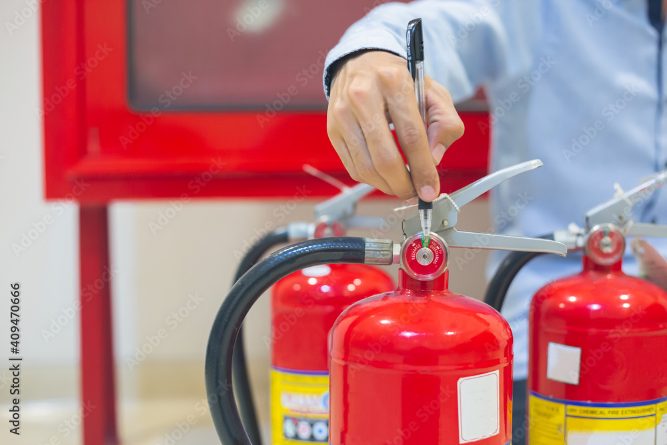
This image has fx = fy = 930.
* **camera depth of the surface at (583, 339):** 68.4cm
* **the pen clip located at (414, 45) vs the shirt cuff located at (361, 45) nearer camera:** the pen clip
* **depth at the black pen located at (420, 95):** 61.2cm
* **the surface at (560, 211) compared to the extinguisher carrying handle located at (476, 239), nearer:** the extinguisher carrying handle located at (476, 239)
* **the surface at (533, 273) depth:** 92.8cm
